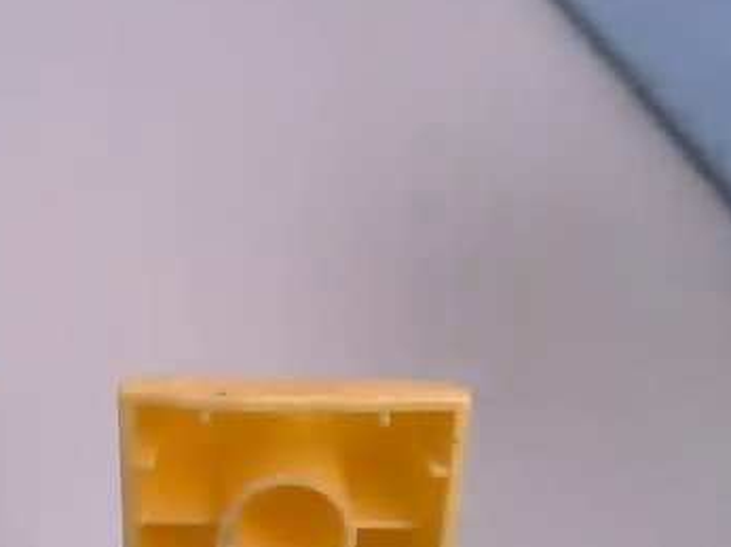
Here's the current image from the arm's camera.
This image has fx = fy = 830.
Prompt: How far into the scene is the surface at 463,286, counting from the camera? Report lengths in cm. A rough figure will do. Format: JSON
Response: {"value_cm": 45}

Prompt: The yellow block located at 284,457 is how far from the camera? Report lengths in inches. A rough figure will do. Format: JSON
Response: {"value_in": 3}

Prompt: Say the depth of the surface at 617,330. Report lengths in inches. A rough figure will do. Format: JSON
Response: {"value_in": 19}

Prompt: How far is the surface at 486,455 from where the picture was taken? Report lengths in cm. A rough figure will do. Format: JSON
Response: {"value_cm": 41}

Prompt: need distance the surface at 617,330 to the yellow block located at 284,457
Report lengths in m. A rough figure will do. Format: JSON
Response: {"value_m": 0.43}

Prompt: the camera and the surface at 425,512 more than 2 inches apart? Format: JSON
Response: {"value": true}

